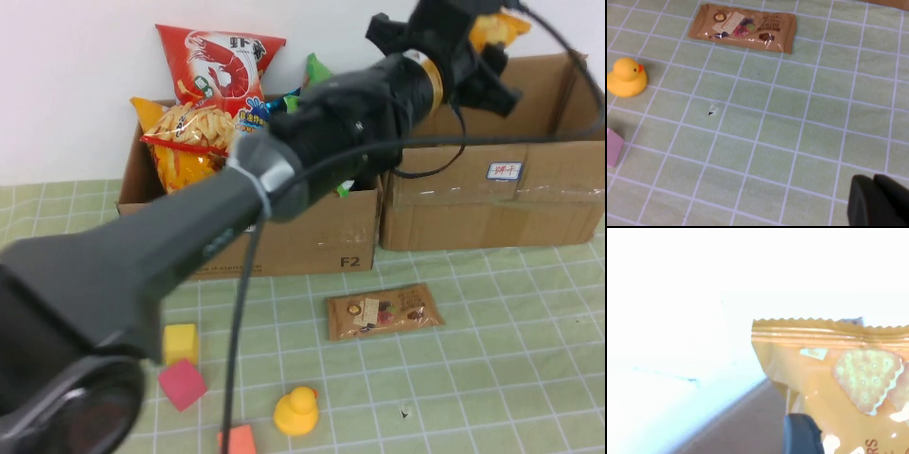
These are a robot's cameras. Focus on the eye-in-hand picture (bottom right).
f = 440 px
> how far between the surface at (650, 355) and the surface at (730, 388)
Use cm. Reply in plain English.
Just about 6.9cm.
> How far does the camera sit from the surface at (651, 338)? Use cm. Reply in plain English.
Somewhere near 31.4cm.
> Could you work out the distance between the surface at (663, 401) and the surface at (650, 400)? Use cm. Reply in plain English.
Close to 0.9cm.
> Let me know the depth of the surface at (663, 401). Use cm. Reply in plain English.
Its depth is about 31.6cm.
